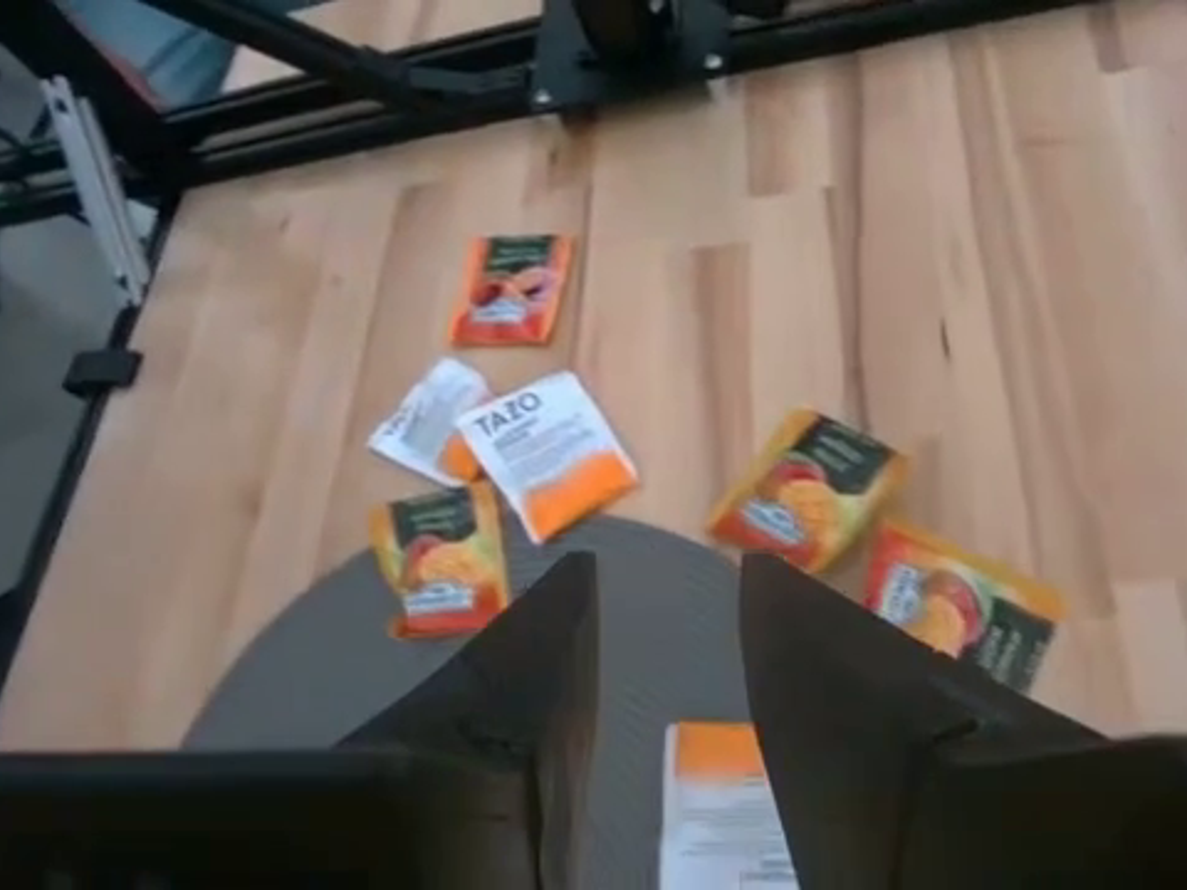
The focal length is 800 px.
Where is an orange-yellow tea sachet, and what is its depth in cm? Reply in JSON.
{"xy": [438, 530], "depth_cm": 40.1}
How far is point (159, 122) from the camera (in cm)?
57.7
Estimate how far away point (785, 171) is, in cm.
44.7
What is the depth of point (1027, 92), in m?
0.422
